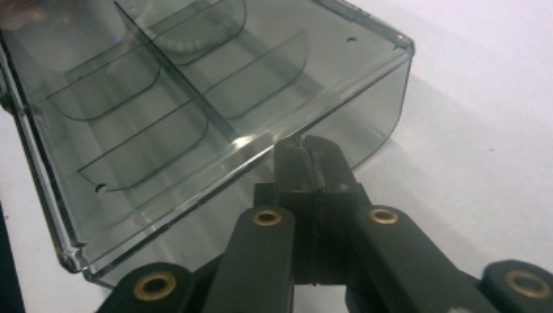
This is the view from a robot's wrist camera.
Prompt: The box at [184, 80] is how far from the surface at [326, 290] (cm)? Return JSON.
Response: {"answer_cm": 13.8}

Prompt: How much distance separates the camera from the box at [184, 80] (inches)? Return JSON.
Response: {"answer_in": 7.7}

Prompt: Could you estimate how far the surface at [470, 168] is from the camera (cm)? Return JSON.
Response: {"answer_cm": 13.5}

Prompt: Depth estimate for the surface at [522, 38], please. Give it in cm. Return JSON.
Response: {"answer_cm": 17.2}

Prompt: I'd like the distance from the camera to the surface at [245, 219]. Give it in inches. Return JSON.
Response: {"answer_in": 2.9}

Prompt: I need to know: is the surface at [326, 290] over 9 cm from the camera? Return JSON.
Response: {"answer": true}

